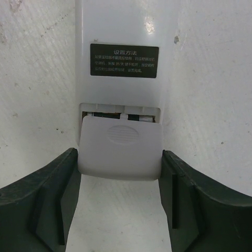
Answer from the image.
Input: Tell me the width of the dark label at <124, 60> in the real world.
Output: 1.7 centimetres.
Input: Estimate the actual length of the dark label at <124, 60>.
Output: 3.7 centimetres.
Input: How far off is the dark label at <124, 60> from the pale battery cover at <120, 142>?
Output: 4.6 centimetres.
